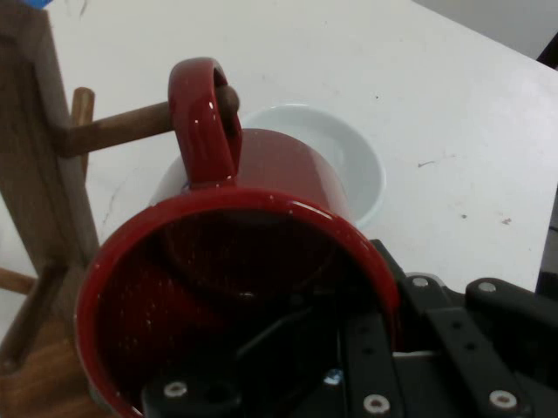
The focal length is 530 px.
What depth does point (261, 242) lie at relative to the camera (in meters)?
0.21

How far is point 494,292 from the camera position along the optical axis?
14.5 centimetres

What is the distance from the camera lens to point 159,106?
0.17 meters

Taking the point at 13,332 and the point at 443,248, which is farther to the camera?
the point at 443,248

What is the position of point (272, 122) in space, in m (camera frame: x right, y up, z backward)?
(-0.007, 0.080, -0.491)

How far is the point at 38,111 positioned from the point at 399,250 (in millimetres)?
411

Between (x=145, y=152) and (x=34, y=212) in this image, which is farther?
(x=145, y=152)

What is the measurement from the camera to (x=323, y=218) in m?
0.13

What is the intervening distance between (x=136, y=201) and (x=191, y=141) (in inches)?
14.07

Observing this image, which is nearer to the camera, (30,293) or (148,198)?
(30,293)

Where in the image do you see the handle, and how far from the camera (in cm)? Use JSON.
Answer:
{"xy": [205, 122], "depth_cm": 13.3}

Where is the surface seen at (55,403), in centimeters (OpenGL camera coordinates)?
(-14.9, -13.0, -35.3)

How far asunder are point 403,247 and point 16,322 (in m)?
0.39

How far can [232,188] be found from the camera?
129mm

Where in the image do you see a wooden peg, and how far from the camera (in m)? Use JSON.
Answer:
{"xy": [132, 126], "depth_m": 0.167}

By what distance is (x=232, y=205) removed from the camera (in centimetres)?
12.8

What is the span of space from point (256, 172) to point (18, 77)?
0.07m

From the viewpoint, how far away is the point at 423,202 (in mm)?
550

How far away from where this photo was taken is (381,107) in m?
0.61
